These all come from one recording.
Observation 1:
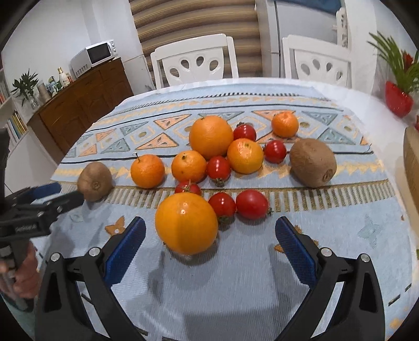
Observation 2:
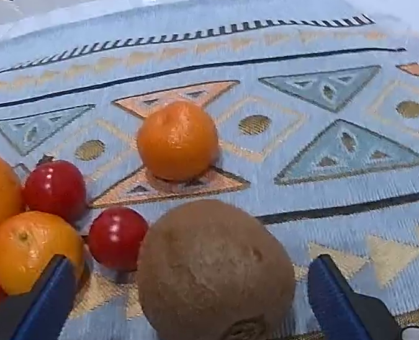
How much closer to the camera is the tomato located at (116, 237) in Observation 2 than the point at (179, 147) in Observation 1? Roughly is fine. 9 cm
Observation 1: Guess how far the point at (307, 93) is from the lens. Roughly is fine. 34 cm
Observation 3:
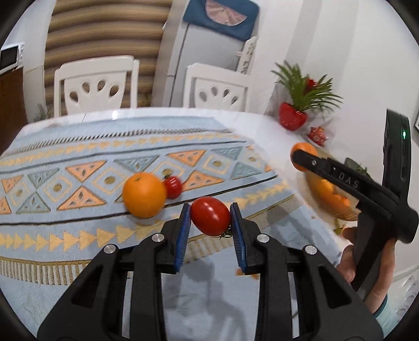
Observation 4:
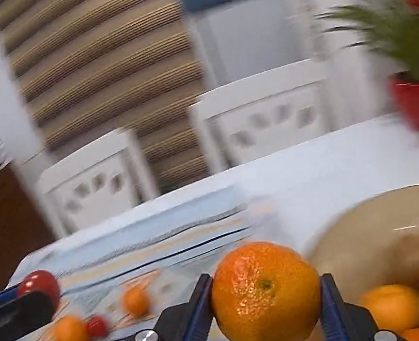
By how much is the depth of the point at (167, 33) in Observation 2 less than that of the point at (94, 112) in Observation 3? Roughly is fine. 6 cm
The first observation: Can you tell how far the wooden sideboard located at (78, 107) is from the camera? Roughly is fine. 93 cm
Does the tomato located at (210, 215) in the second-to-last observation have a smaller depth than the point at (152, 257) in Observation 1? yep
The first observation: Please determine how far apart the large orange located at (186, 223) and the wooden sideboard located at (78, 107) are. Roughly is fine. 147 cm
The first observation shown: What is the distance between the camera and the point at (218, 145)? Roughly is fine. 19 cm
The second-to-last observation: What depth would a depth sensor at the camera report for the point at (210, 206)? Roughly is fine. 11 cm
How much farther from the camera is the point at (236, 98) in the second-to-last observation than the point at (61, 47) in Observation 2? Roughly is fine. 41 cm
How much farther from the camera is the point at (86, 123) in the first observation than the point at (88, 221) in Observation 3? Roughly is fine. 89 cm
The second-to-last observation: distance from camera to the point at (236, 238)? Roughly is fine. 9 cm
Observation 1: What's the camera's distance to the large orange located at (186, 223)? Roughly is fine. 11 cm
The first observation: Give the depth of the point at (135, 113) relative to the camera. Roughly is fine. 38 cm
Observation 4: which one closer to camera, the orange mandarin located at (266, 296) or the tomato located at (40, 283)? the orange mandarin
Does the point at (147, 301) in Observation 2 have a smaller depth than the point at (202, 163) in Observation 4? yep
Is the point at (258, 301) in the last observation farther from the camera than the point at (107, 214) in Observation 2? nope
